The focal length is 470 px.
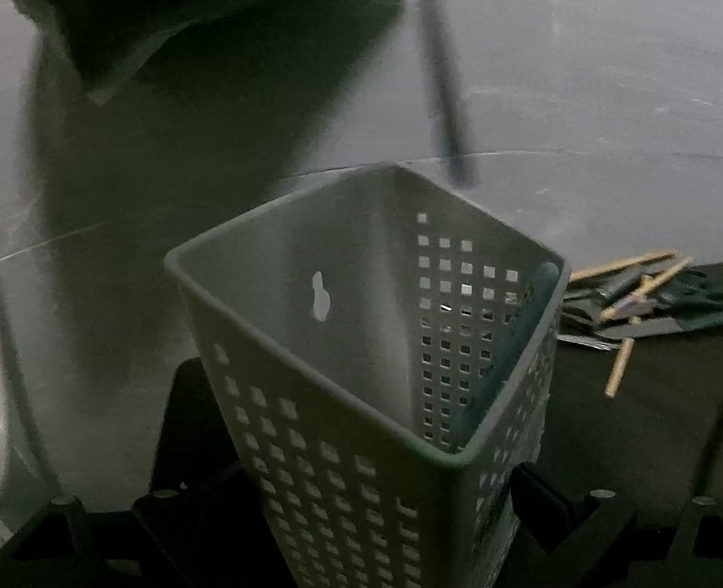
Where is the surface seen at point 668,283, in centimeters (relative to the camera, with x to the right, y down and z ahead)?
(31.1, -2.0, 40.2)

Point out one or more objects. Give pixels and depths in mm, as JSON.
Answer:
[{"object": "dark tabletop", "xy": [694, 429], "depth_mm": 246}, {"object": "grey perforated basket", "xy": [355, 366], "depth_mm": 181}]

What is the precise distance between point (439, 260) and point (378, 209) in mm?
29

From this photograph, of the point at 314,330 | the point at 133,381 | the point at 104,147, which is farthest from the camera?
the point at 133,381

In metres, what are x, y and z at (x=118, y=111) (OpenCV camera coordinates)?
(-0.167, -0.131, 0.274)

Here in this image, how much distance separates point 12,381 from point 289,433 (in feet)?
1.281

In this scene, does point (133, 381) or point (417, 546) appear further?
point (133, 381)

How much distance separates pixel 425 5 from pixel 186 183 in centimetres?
20.7

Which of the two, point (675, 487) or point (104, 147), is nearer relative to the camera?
point (675, 487)

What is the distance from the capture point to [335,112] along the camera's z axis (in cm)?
30.4

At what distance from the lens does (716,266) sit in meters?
0.409

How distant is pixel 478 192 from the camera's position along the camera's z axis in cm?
34.4

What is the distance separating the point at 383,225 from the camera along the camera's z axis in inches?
6.80

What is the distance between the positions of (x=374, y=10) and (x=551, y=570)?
323 mm

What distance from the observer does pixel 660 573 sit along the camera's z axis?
54 millimetres

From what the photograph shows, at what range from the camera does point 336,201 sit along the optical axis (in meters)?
0.154

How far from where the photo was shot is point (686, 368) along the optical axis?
0.302 m

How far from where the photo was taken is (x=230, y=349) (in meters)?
0.104
